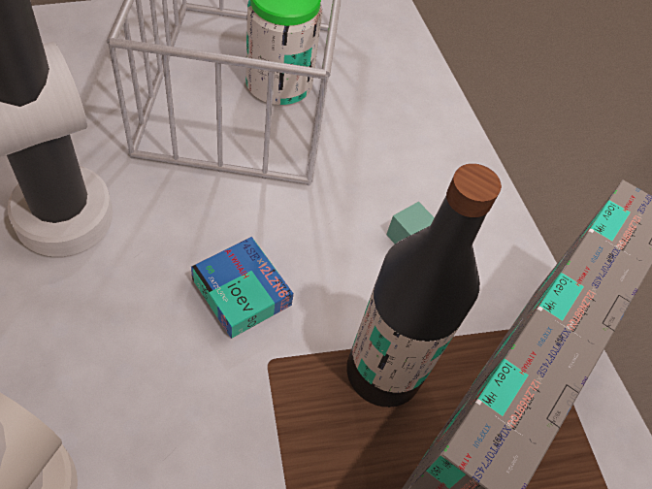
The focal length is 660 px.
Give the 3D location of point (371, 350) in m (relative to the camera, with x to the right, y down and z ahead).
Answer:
(0.039, 0.092, 0.572)

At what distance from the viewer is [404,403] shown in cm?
64.5

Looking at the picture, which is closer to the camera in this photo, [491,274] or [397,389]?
[397,389]

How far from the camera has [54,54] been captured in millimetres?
550

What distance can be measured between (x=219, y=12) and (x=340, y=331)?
20.16 inches

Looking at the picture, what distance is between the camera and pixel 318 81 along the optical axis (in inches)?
34.79

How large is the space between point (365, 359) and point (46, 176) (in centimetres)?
34.5

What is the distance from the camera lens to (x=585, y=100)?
1.954 meters

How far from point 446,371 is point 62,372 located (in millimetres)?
378

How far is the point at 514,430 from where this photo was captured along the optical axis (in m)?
0.439

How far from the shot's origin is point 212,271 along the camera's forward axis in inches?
26.47

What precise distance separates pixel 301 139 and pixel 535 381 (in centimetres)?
46.1

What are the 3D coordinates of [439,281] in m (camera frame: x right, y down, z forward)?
(0.080, 0.026, 0.471)

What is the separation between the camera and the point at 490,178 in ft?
1.372

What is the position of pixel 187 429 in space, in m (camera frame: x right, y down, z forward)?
(-0.129, 0.172, 0.608)

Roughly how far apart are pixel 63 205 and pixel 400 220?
35.3cm

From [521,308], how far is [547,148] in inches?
47.85

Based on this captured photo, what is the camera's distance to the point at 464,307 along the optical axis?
0.492m

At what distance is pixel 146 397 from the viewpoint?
2.032 feet
